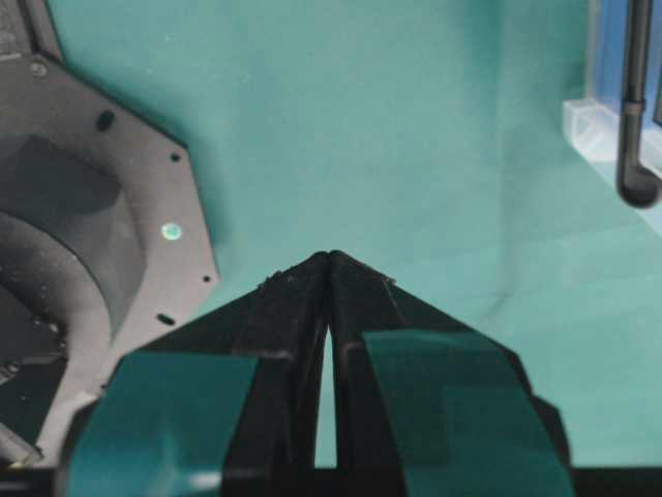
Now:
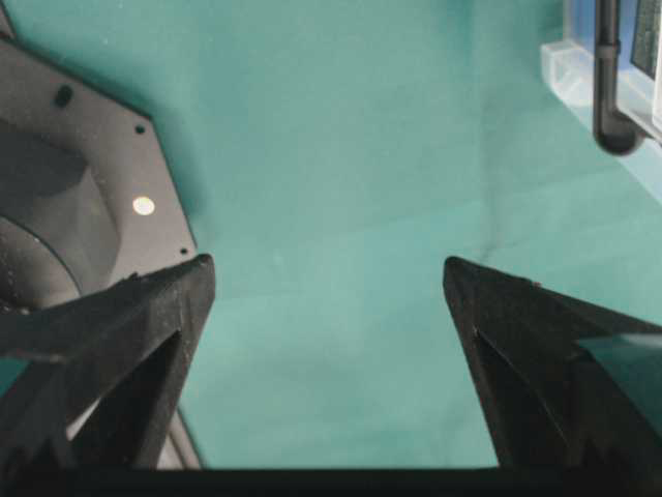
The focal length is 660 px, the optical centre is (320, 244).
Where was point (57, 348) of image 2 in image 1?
on the gripper
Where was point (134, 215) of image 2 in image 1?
[161, 240]
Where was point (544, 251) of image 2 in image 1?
[557, 302]
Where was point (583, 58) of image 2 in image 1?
[605, 116]
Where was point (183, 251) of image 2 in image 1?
[206, 278]
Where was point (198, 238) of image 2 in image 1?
[221, 266]
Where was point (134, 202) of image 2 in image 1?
[163, 227]
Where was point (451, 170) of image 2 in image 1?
[471, 217]
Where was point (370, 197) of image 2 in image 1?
[390, 238]
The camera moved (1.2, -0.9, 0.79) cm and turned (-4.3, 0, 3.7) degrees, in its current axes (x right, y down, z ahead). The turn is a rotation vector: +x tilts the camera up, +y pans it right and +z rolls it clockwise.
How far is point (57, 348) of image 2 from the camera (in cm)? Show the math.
Match in image 1: it moves with the camera, so can't triangulate
Depth by eye ≈ 10.1 cm
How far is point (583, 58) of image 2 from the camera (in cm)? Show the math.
Match in image 1: (605, 116)
Lens distortion: small
Without the rotation = (605, 116) rotated by (4.3, 0, -3.7) degrees = (600, 45)
Parallax in x = 600 - 583 = 17 px
Pixels from centre = 600 - 320 = 280 px
Depth = (focal length · move right - pixels from centre · move ahead) / parallax = (660 · 1.2 - 280 · 0.79) / 17 = (792 - 221.2) / 17 = 570.8 / 17 = 33.6 cm
